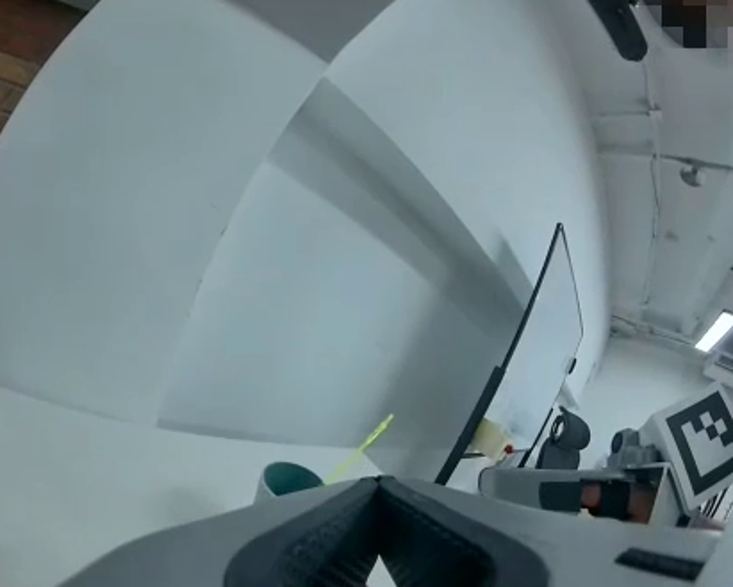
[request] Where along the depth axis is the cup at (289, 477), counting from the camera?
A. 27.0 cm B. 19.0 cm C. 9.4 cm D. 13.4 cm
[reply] A
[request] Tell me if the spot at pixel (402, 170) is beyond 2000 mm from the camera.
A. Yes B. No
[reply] B
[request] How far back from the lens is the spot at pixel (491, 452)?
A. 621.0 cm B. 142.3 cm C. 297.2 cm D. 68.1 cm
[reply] D
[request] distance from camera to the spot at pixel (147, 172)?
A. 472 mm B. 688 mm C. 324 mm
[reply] C
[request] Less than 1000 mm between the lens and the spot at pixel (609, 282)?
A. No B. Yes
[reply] A
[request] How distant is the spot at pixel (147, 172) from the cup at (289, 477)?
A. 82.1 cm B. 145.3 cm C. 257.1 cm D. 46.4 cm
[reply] D
